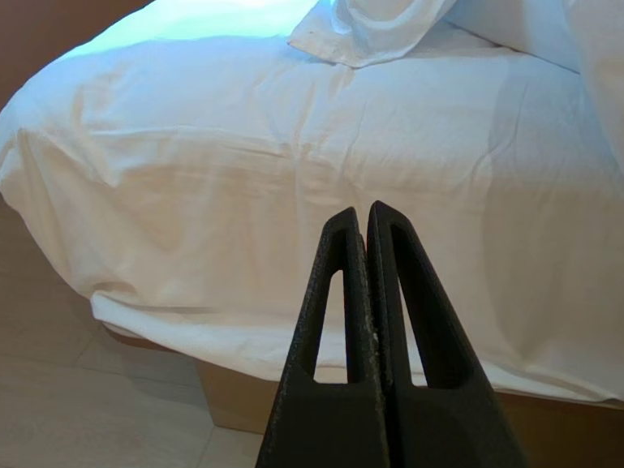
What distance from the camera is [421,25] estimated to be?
1.662 ft

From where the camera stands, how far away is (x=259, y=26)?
0.63 m

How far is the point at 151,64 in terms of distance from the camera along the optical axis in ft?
1.85

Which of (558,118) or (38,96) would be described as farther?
(38,96)

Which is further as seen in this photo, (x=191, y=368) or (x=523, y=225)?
(x=191, y=368)

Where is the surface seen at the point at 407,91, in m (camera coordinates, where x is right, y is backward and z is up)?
(0.088, -0.487, 0.130)

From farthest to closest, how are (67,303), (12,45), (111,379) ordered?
1. (12,45)
2. (67,303)
3. (111,379)

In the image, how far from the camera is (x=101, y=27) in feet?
6.14

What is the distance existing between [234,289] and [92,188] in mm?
178

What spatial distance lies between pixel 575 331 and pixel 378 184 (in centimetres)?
22.4

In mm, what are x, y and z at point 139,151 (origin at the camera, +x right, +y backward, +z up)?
(-167, -519, 80)

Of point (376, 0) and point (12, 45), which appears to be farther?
point (12, 45)

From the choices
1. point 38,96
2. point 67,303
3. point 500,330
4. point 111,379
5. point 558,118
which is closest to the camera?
point 558,118

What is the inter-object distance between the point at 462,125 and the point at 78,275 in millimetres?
467

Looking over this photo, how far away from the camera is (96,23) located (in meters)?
1.84

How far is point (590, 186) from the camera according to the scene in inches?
16.61

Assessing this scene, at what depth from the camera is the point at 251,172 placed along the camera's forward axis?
491 millimetres

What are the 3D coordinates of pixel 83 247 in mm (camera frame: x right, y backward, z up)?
(-250, -587, -16)

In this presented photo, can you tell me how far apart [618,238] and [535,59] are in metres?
0.19

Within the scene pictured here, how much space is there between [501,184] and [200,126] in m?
0.27

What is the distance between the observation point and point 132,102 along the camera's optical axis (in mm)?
532

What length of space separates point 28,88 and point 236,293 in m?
0.31

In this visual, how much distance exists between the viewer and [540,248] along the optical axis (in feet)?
1.48
